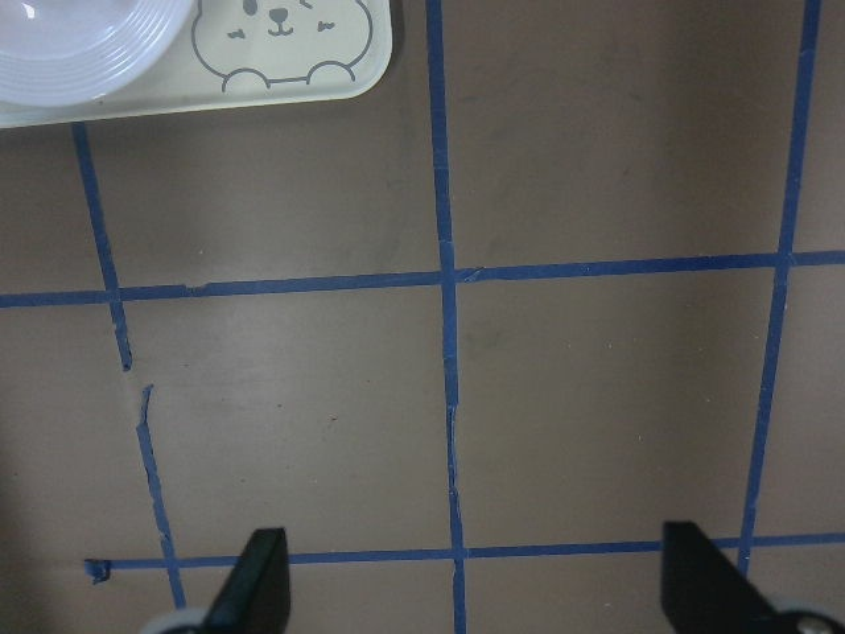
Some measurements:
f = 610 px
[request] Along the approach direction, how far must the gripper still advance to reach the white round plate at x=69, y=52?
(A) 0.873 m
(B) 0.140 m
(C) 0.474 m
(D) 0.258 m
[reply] D
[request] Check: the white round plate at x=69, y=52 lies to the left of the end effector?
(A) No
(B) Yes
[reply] B
